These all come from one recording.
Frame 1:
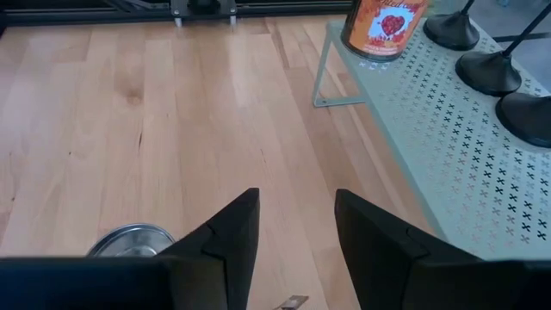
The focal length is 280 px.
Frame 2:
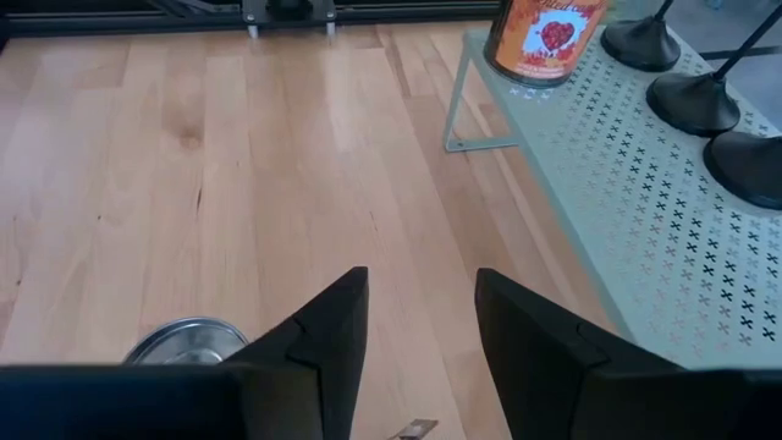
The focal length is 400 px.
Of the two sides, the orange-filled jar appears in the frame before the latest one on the right.
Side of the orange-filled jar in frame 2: right.
